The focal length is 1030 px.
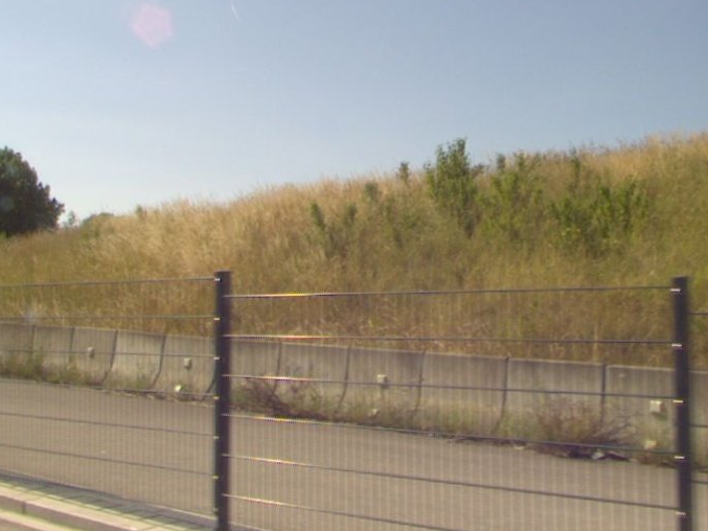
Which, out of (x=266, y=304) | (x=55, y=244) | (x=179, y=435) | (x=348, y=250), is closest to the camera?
(x=179, y=435)

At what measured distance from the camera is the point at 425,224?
19511 millimetres

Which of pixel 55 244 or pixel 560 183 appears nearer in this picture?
pixel 560 183

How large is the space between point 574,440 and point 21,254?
22605 mm

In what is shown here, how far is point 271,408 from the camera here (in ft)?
36.8

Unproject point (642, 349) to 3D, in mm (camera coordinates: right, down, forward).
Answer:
(3635, 1025, 12985)

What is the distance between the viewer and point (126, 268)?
69.3ft

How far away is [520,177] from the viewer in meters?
19.7

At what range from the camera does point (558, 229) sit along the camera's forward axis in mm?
17984

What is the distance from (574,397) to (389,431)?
1.88 metres

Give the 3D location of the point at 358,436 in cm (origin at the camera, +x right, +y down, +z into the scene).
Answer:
(4, 157, 982)

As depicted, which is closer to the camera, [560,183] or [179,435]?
[179,435]

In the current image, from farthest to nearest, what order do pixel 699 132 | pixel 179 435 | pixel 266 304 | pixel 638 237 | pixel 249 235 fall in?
pixel 699 132 → pixel 249 235 → pixel 266 304 → pixel 638 237 → pixel 179 435

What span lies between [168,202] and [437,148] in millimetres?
12595

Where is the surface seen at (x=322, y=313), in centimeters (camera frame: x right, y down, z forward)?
(-52, 76, 1687)

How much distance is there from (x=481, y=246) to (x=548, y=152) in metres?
6.51

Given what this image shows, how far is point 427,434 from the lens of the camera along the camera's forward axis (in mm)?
9983

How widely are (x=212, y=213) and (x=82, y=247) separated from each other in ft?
13.1

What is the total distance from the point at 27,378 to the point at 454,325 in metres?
6.16

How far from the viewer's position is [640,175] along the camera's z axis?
19.0m

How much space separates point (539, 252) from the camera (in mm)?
17400

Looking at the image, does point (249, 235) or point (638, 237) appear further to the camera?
point (249, 235)

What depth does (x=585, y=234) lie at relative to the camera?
16.8 metres
